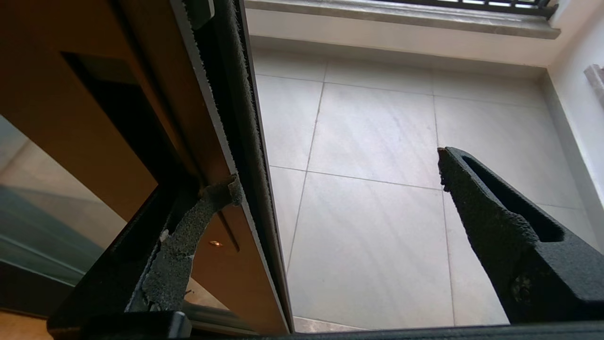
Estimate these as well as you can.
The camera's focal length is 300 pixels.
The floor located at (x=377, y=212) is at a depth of 1.27 meters.
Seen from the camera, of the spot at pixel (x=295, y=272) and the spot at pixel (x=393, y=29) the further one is the spot at pixel (x=393, y=29).
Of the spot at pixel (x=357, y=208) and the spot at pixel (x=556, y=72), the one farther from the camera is the spot at pixel (x=556, y=72).
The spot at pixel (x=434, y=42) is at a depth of 1.51 meters.
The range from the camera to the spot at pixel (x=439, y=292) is 1.12 meters.
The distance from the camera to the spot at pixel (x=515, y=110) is 1.53 meters.
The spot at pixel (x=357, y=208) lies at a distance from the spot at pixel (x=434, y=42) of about 0.94 meters.
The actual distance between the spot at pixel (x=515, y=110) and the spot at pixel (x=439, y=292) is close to 1.04 meters.
